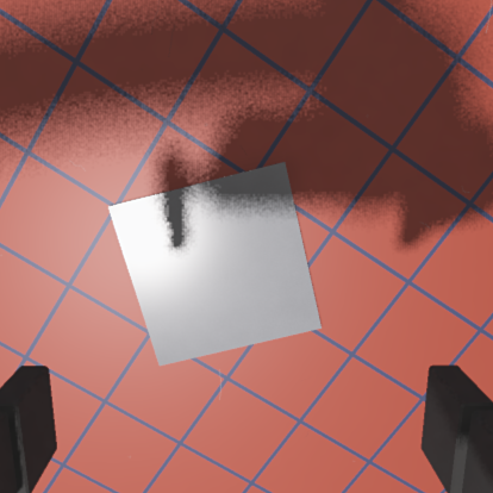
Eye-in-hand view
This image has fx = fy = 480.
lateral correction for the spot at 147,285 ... left by 4.7 cm
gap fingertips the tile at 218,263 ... 12.2 cm
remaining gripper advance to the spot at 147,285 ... 12.1 cm
